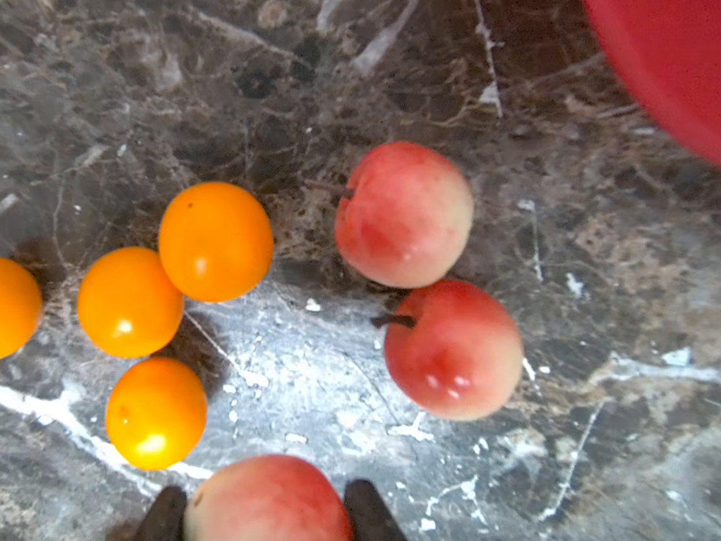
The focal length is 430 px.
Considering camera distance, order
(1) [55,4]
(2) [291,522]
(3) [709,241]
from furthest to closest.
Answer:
(3) [709,241], (1) [55,4], (2) [291,522]

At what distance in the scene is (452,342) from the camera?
0.118 meters

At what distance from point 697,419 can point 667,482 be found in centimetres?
2.2

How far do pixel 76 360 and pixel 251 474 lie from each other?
0.362 ft

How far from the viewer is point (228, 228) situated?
11.2cm

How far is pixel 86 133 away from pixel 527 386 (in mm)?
165

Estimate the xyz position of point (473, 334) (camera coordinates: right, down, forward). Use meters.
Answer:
(0.027, 0.015, 0.118)

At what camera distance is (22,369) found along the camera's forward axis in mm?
148

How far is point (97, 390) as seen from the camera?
15.1 centimetres

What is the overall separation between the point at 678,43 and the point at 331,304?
9.9 cm

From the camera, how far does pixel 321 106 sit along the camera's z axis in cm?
13.0

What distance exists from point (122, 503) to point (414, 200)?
0.537ft

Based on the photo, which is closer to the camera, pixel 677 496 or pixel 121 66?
pixel 121 66

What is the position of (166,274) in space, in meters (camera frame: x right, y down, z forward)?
(-0.059, 0.001, 0.123)

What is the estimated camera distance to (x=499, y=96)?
0.133m

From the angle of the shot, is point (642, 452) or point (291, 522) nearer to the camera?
point (291, 522)

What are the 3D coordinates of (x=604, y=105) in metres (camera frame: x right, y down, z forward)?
(0.064, -0.043, 0.135)

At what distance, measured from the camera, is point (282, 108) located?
130mm

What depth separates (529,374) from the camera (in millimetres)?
155

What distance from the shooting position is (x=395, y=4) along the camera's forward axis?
12.5 cm

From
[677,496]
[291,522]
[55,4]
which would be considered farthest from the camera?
[677,496]

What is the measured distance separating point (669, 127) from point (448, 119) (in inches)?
2.27
